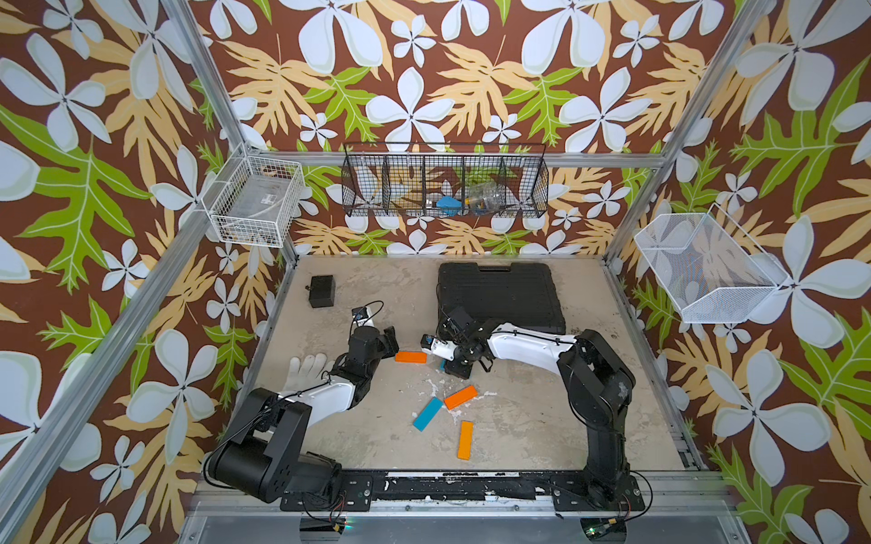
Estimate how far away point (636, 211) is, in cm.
108.2
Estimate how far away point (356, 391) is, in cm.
67.3
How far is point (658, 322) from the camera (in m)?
1.010
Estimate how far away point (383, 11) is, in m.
0.705
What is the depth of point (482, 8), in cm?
69.9
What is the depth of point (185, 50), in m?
0.733
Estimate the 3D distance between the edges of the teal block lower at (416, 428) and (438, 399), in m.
0.092
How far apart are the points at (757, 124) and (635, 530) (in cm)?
90.0
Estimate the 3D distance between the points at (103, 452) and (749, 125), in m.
1.378
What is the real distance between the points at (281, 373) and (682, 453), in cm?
107.3
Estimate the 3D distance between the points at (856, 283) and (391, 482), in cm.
92.8
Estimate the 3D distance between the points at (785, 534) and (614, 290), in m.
0.718
